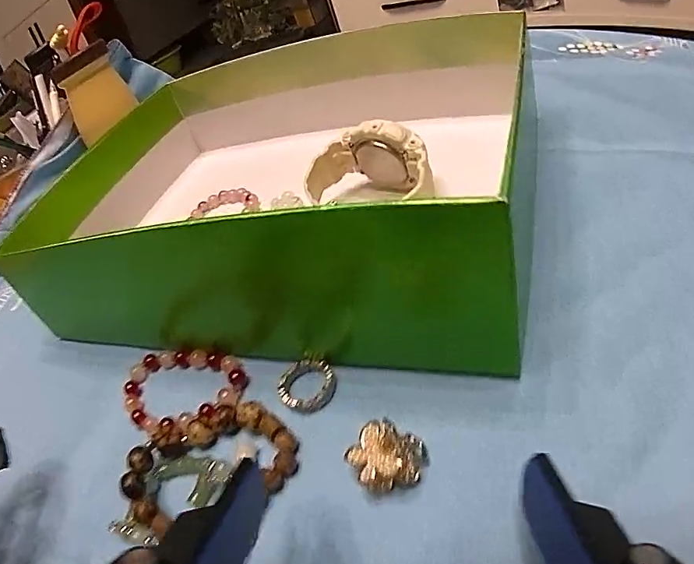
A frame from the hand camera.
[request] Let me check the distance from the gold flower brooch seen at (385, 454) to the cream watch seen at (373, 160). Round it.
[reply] About 16 centimetres.
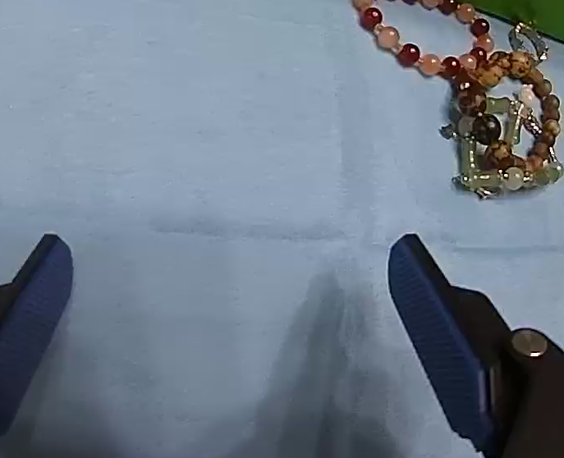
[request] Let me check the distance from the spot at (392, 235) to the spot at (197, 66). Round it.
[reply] About 8 centimetres.
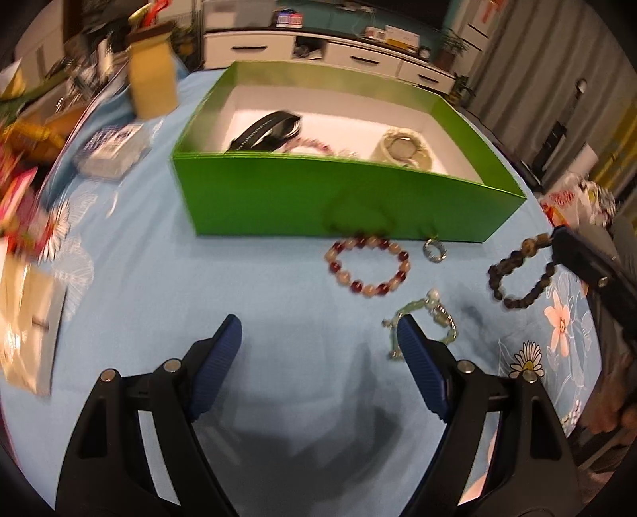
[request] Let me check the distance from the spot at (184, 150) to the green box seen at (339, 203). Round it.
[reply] About 10 centimetres.
